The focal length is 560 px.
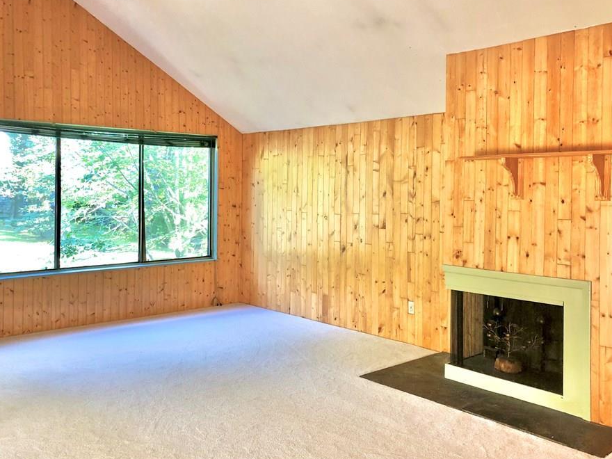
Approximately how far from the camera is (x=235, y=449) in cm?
298

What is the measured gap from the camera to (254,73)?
5431 millimetres

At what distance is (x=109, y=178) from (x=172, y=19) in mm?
1853

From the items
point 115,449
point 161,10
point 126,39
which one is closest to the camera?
point 115,449

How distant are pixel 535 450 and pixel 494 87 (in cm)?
231

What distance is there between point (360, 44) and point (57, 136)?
3.16 m

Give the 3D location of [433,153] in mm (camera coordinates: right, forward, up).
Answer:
(1127, 4914, 672)

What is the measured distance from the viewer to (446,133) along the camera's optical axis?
4.29 metres

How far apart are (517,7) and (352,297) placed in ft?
10.4

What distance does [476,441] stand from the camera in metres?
3.06

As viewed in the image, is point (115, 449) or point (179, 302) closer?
point (115, 449)

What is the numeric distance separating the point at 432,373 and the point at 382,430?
1.13 metres

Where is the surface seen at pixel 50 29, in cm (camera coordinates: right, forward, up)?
(-248, 549, 194)

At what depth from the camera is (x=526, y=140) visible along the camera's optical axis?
3.62m

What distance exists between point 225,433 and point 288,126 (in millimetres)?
3862

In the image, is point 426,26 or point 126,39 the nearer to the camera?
point 426,26

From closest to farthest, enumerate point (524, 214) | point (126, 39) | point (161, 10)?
point (524, 214)
point (161, 10)
point (126, 39)

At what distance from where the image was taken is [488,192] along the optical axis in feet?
12.5

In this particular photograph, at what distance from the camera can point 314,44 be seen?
4603 mm

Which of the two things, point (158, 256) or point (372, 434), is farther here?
point (158, 256)

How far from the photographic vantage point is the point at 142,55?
608 cm

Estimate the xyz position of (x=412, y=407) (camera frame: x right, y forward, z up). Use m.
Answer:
(0.69, 3.57, -1.15)

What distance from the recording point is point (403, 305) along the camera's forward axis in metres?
5.21
